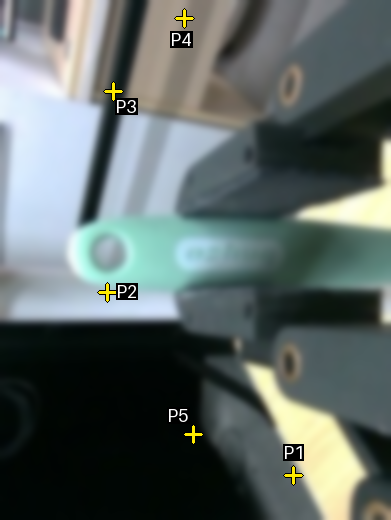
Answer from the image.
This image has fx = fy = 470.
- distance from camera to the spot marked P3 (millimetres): 1099
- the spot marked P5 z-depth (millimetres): 1937
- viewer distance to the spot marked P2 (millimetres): 166
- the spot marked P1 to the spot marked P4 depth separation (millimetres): 231
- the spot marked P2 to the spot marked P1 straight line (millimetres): 1682
